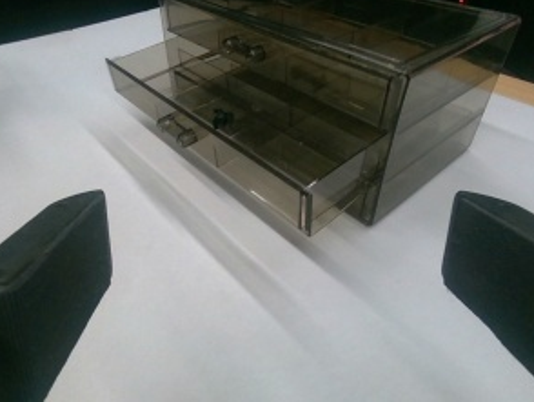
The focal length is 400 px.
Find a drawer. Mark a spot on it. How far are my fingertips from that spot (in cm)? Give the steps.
Where the fingertips would meet: pixel (264, 213), depth ≈ 11.2 cm
Drawer: pixel (286, 142), depth ≈ 27.4 cm
Forward = object depth - fingertip depth = 27.4 - 11.2 = 16.2 cm
Right of the fingertips ≈ 2.8 cm
Down from the fingertips ≈ -3.7 cm
Total distance = sqrt(forward^2 + right^2 + down^2) = sqrt(16.2^2 + 2.8^2 + (-3.7)^2) = 16.9 cm
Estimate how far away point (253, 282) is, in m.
0.23
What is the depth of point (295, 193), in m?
0.19
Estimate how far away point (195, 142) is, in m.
0.25
